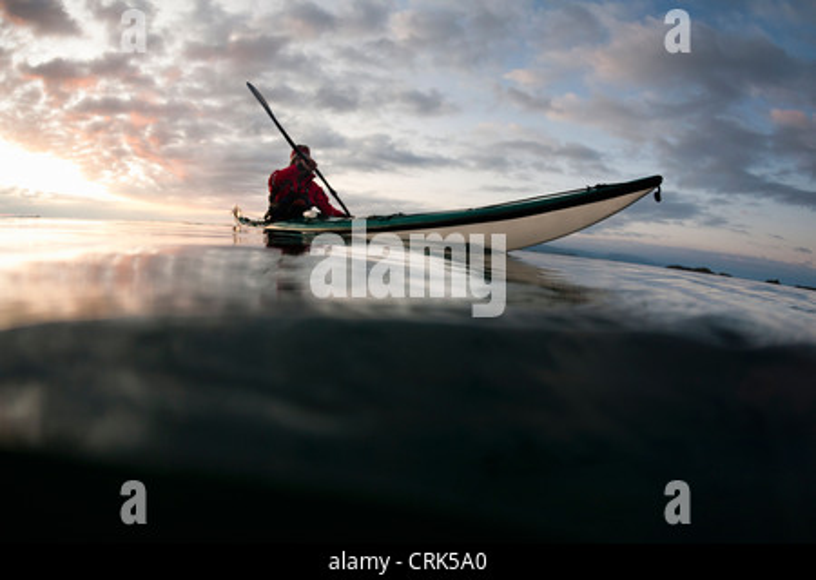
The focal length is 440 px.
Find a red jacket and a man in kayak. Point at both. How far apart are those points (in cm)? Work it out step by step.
Red jacket: at (300, 189), depth ≈ 461.0 cm
Man in kayak: at (296, 191), depth ≈ 459.3 cm
Difference in the image plane ≈ 4.0 cm
Depth difference = 461.0 - 459.3 = 1.7 cm
Straight-line distance = sqrt(difference in the image plane^2 + depth difference^2) = sqrt(4.0^2 + 1.7^2) = 4.3 cm
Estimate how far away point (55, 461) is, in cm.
105.7
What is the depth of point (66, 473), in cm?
104.9
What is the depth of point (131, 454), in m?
1.069
